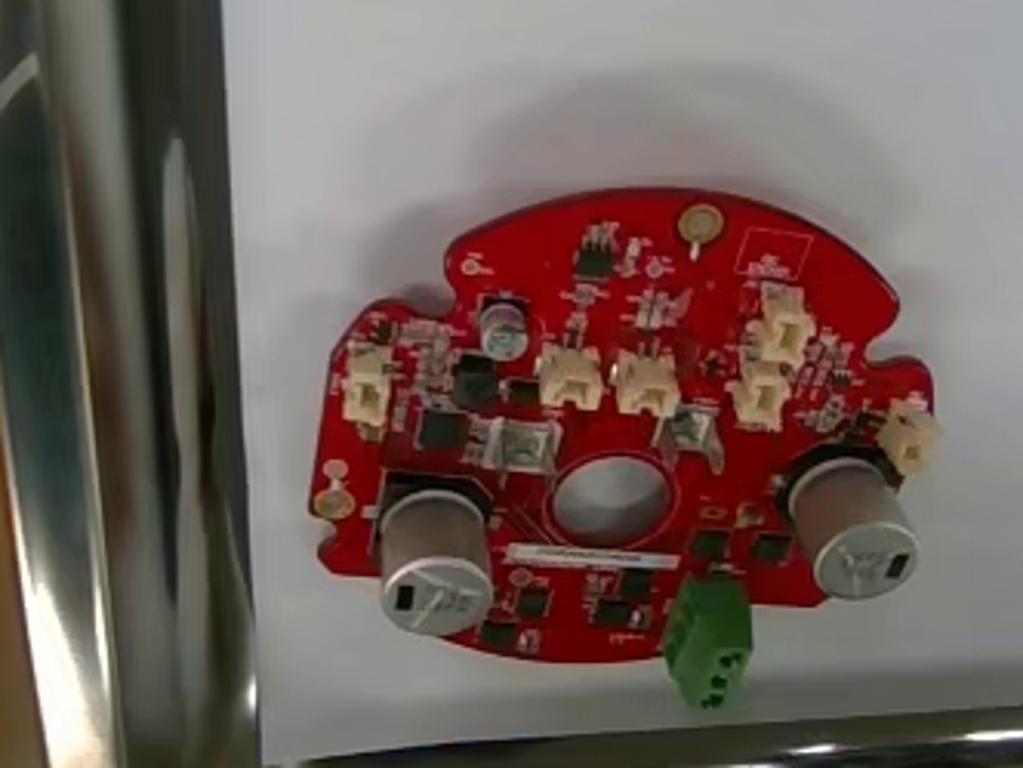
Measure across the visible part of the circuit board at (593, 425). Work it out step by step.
Physical size ≈ 8.7 cm
Edge pixels: (321, 425), (922, 425)
Apparent size = 922 - 321 = 601 px
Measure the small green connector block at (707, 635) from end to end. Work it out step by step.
Physical size ≈ 2.1 cm
Edge pixels: (707, 578), (707, 707)
Apparent size = 707 - 578 = 129 px
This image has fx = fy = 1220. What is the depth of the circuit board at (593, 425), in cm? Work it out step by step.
Depth = focal length × physical size / apparent size = 1220 × 8.7 / 601 = 17.7 cm
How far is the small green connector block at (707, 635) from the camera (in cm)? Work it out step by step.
Depth = focal length × physical size / apparent size = 1220 × 2.1 / 129 = 19.9 cm
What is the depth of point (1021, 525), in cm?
20.6
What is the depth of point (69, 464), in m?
0.149
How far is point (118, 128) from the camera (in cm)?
14.7
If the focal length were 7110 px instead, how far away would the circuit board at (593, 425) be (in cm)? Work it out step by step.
Depth = focal length × physical size / apparent size = 7110 × 8.7 / 601 = 102.9 cm
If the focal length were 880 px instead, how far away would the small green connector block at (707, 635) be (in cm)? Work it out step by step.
Depth = focal length × physical size / apparent size = 880 × 2.1 / 129 = 14.3 cm
